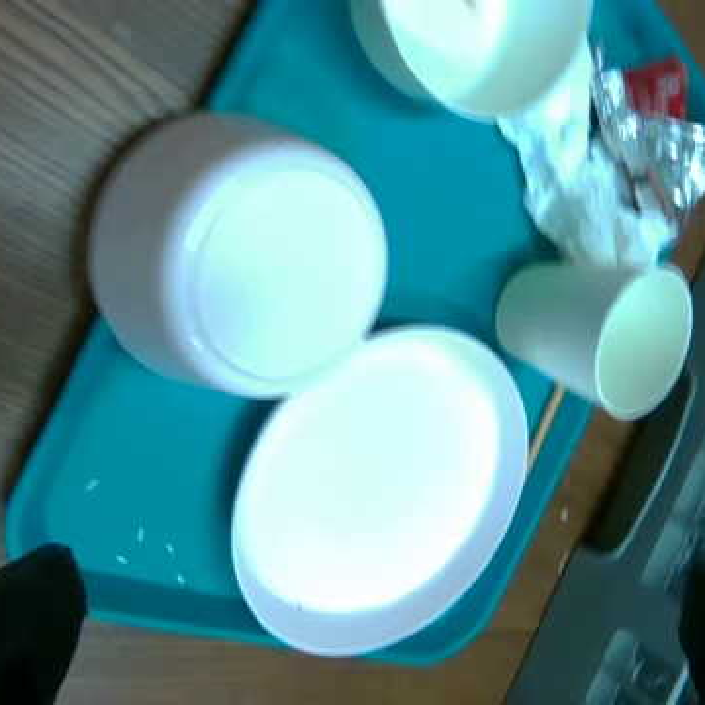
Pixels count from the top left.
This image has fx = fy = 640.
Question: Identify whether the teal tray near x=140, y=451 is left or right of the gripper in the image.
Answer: left

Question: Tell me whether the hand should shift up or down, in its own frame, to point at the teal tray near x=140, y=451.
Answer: down

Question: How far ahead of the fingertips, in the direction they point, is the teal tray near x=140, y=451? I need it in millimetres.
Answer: 161

